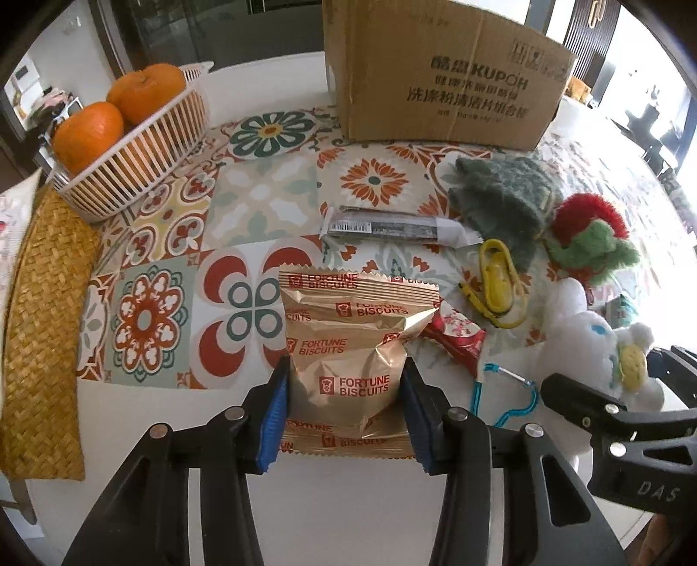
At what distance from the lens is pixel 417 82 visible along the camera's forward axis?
0.526 feet

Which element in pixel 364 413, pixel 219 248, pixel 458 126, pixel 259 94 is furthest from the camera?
pixel 259 94

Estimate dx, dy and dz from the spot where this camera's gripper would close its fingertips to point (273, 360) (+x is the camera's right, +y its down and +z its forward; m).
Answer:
(-0.042, 0.003, 0.020)

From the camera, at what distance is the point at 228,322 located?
160 millimetres

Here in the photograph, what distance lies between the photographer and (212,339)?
15.5cm

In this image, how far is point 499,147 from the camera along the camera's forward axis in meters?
0.233

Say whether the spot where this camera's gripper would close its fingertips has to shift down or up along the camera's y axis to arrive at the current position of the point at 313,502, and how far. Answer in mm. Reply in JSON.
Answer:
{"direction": "down", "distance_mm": 82}

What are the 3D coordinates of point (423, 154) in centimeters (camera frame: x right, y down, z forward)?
(7.3, -13.3, 22.0)

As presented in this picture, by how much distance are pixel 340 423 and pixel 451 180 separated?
0.689ft

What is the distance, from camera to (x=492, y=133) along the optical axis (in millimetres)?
211

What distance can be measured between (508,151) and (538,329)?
0.693 feet

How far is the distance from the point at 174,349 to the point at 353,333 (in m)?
0.129

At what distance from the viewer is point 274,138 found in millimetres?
234

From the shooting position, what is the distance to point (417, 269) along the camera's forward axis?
17.2 cm

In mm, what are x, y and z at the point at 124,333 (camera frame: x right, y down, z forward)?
(-172, 29, 155)

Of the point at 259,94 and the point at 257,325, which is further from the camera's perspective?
the point at 259,94

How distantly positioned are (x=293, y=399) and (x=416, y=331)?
57 mm

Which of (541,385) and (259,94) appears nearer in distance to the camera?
(541,385)

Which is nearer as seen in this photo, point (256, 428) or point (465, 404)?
point (256, 428)

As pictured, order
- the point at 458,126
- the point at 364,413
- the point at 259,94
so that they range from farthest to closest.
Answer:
the point at 259,94 > the point at 458,126 > the point at 364,413

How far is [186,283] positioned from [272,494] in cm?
15.2

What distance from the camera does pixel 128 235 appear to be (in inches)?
7.57

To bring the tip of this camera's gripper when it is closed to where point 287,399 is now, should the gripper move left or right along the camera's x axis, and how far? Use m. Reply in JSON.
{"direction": "left", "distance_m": 0.022}

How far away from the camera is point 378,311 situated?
0.106 meters

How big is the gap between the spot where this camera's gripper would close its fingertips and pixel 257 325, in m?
0.063

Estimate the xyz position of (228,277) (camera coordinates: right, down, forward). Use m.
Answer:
(-0.081, -0.013, 0.172)

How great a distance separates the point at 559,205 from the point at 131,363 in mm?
374
